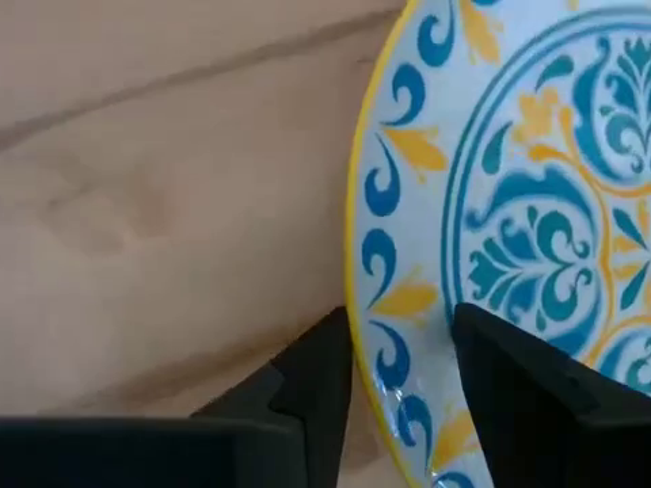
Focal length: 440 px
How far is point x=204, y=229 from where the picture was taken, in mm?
Its depth is about 132 mm.
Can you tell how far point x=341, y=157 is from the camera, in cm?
13.7 cm from the camera.
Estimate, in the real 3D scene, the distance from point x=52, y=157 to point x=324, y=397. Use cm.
Roughly 10.9 cm in a straight line.
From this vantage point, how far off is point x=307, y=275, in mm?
Roughly 134 mm from the viewpoint.
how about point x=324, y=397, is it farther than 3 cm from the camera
yes
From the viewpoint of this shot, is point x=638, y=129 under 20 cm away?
yes
